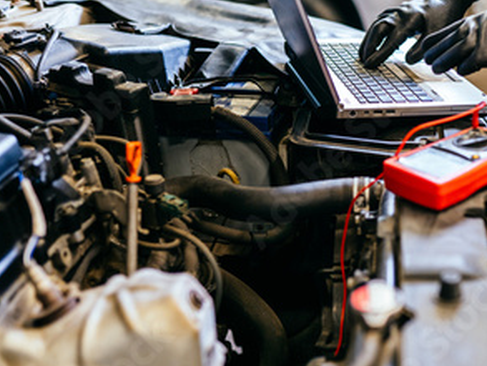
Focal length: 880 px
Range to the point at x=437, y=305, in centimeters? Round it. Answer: Its depth is about 76 cm.
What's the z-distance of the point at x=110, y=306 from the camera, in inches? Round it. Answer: About 29 in from the camera.
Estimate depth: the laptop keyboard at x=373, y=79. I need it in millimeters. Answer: Roughly 1149 mm from the viewpoint.
